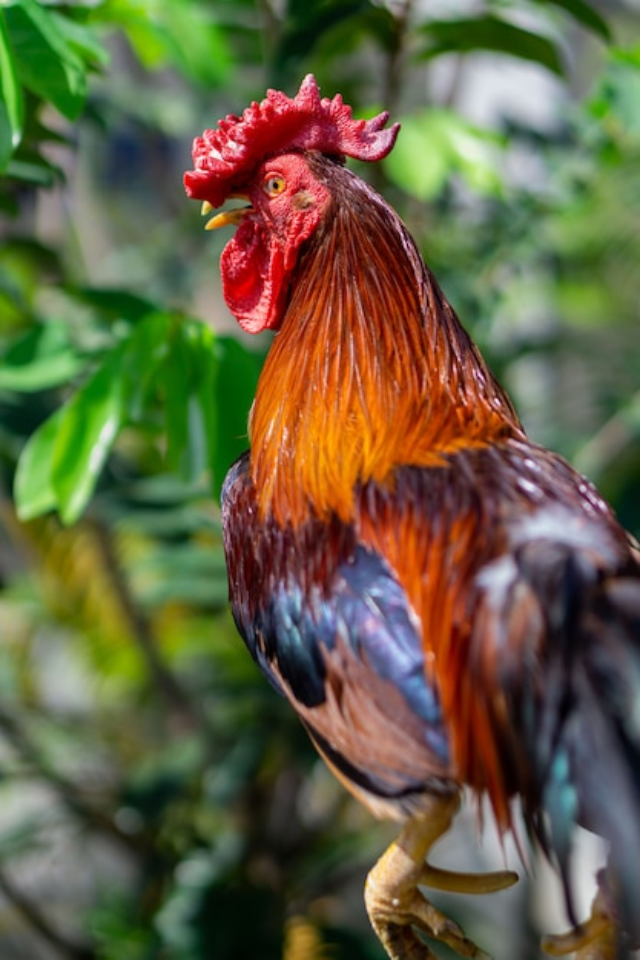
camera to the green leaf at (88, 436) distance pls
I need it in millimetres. 806 millimeters.
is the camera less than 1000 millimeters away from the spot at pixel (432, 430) Yes.
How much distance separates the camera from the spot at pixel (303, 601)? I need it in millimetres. 626 millimeters.
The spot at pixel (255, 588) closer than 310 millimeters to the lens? No.
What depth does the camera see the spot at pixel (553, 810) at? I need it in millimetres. 574 millimeters.
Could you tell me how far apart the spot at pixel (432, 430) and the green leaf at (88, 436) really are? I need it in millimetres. 222 millimeters.
